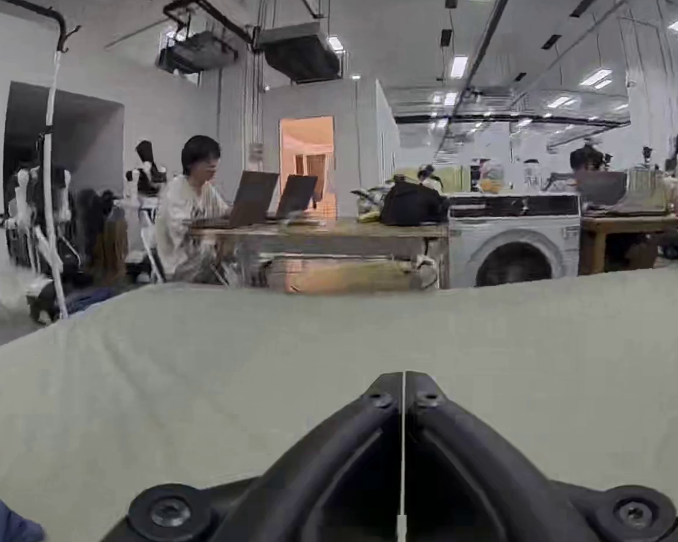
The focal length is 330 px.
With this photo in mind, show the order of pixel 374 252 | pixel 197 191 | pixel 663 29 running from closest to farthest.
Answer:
1. pixel 374 252
2. pixel 197 191
3. pixel 663 29

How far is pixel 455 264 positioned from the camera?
50.90 inches

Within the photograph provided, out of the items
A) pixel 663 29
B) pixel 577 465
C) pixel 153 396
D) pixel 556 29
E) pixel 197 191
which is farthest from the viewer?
pixel 556 29

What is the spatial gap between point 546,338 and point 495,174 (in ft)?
3.46

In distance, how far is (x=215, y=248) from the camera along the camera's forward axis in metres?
1.85

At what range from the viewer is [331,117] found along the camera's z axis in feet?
19.16

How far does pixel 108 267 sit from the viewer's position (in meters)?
3.93

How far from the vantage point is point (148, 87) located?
13.652ft

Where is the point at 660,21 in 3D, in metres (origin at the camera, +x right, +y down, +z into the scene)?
(5.863, -4.589, 2.918)

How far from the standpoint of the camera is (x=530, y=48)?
6.34m

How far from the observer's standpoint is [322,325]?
764mm

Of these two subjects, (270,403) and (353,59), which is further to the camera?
(353,59)

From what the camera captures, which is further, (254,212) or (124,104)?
(124,104)

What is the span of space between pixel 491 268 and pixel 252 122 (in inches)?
227.97

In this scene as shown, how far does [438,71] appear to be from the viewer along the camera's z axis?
708.9 cm

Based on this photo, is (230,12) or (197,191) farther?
(230,12)

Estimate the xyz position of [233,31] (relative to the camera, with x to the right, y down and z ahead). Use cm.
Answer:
(-188.8, -374.1, 434.8)

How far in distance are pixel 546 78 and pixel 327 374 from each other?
9282 millimetres

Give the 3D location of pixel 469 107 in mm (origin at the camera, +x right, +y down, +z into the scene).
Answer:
(3112, -4009, 7074)

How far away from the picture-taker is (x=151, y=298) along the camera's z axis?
0.98 m

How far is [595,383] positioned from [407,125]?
822.7 cm

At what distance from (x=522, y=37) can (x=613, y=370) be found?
9.30m

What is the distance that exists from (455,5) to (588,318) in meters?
7.50
